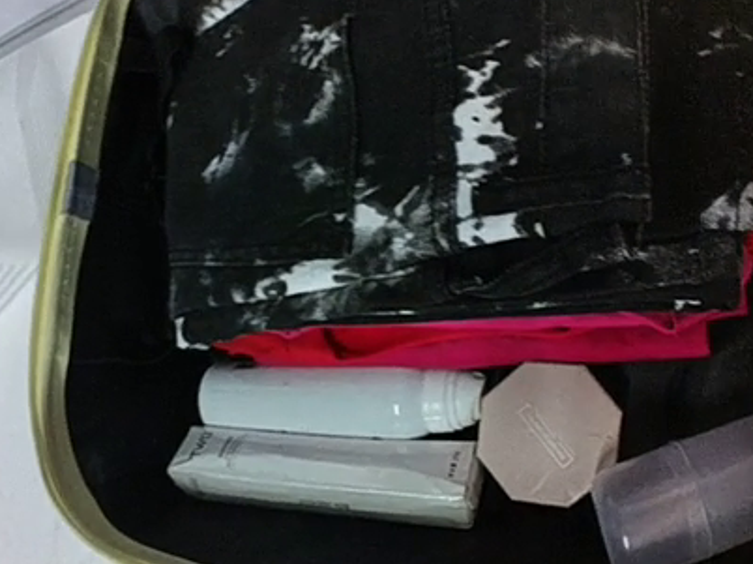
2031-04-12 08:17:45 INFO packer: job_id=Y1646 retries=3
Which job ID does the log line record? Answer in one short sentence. The log line records job ID Y1646.
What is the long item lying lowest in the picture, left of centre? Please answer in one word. Box
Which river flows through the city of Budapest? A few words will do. The Danube
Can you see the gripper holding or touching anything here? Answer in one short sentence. No, the gripper isn't visible holding or touching anything.
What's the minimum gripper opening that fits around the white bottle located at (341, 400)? Approximately 32 mm.
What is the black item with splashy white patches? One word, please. Clothing
